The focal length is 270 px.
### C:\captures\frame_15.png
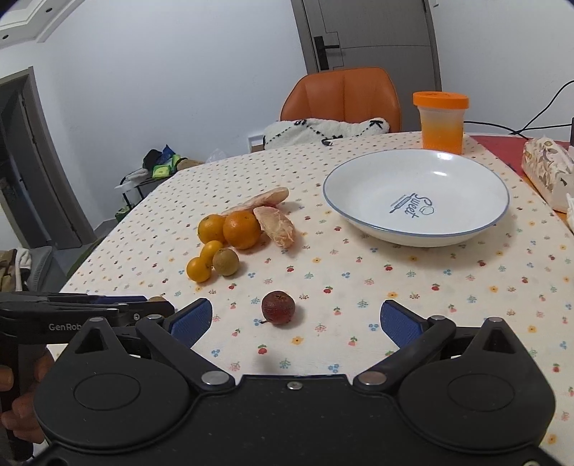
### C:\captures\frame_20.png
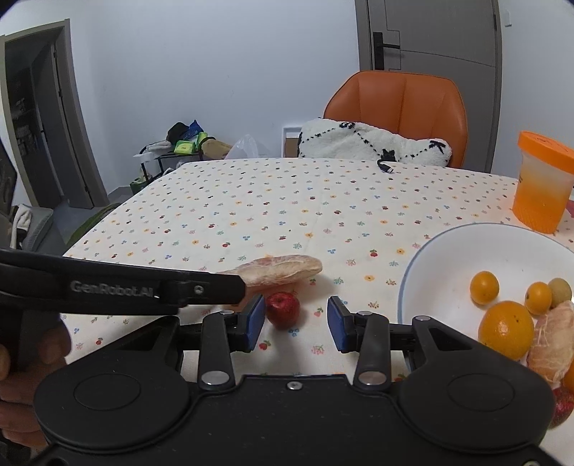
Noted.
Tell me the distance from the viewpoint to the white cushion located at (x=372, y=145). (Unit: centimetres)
About 69.9 cm
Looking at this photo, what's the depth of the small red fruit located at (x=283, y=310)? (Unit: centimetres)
About 16.5 cm
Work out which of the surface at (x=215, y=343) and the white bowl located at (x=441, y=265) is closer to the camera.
The surface at (x=215, y=343)
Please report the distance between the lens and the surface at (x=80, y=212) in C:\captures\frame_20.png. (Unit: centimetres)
About 220.8 cm
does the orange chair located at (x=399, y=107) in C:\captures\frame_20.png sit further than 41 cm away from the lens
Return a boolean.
True
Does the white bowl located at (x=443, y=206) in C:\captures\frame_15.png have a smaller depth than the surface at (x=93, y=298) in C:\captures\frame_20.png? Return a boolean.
False
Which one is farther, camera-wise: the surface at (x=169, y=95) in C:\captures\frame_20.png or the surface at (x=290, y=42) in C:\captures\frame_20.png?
The surface at (x=169, y=95) in C:\captures\frame_20.png
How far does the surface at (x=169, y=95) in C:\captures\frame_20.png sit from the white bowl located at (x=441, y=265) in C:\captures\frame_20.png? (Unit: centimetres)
About 206.9 cm
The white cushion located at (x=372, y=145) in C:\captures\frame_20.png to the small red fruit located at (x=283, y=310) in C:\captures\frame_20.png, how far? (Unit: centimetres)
About 65.5 cm
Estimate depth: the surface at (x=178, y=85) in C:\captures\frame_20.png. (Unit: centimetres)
About 156.0 cm
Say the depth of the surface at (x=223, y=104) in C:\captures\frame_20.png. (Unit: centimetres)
About 159.2 cm
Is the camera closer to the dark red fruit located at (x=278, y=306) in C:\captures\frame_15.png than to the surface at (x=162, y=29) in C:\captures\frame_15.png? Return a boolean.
True
